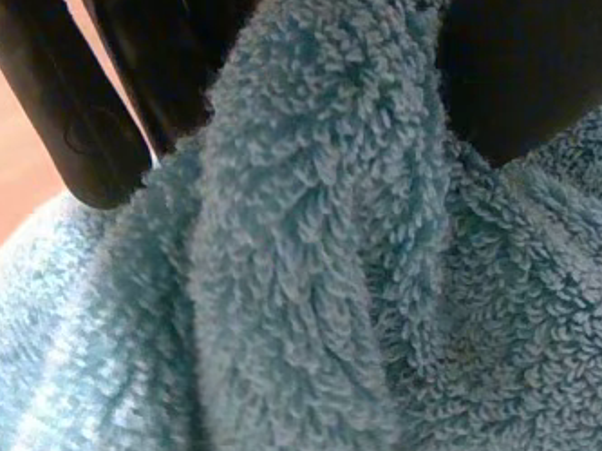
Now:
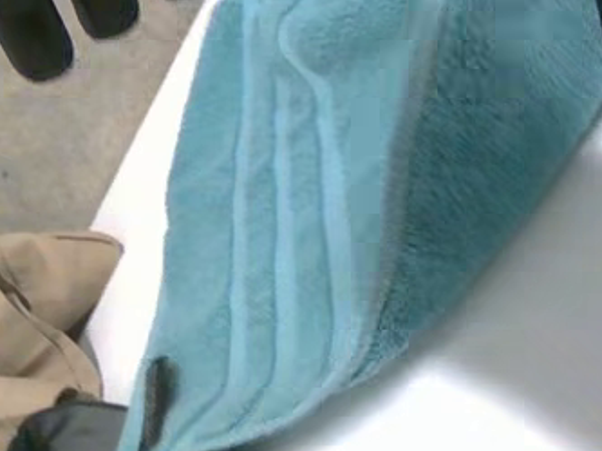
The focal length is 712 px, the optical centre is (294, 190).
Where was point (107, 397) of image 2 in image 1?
out of view
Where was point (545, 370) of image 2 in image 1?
out of view
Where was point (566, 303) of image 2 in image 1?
out of view
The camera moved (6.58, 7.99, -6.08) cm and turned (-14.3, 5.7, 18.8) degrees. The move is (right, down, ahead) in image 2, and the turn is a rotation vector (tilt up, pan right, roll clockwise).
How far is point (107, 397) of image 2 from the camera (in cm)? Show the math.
In image 1: out of view, so can't triangulate
Estimated depth ≈ 47.4 cm
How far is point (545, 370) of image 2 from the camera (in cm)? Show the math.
In image 1: out of view, so can't triangulate
Estimated depth ≈ 20.9 cm
